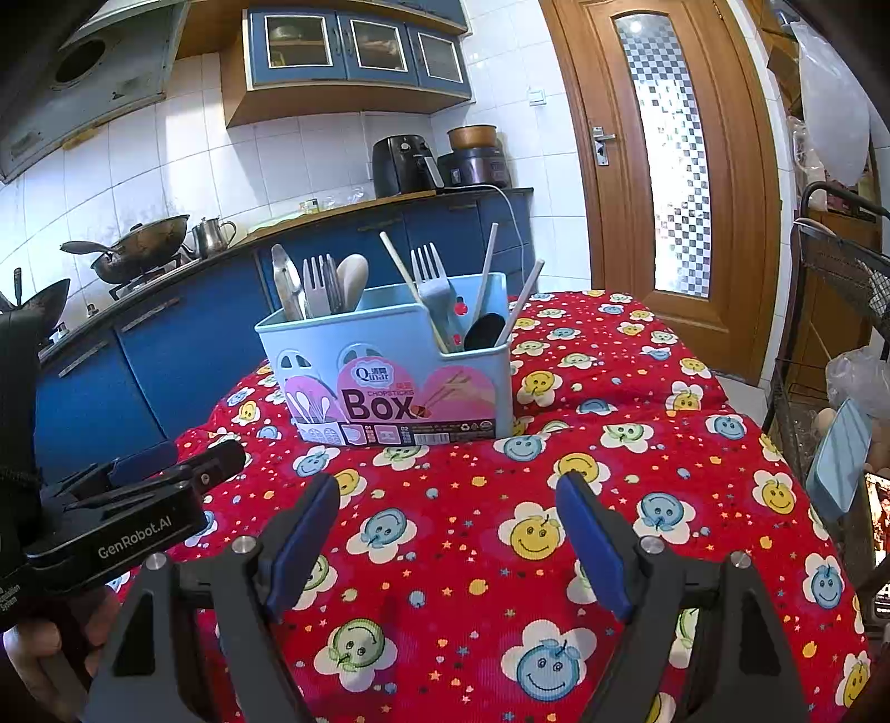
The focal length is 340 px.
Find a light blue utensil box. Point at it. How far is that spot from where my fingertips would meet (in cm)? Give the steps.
Where the fingertips would meet: at (448, 480), depth ≈ 12.9 cm
Light blue utensil box: at (360, 377), depth ≈ 23.2 cm
Ahead = object depth - fingertip depth = 23.2 - 12.9 = 10.3 cm
Right of the fingertips ≈ -6.1 cm
Down from the fingertips ≈ -4.2 cm
Total distance = sqrt(ahead^2 + right^2 + down^2) = sqrt(10.3^2 + (-6.1)^2 + (-4.2)^2) = 12.7 cm
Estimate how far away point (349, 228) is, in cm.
82.0
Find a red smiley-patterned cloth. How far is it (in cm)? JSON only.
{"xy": [449, 601], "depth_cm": 14.0}
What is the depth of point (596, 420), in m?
0.254
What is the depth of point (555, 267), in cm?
151.0
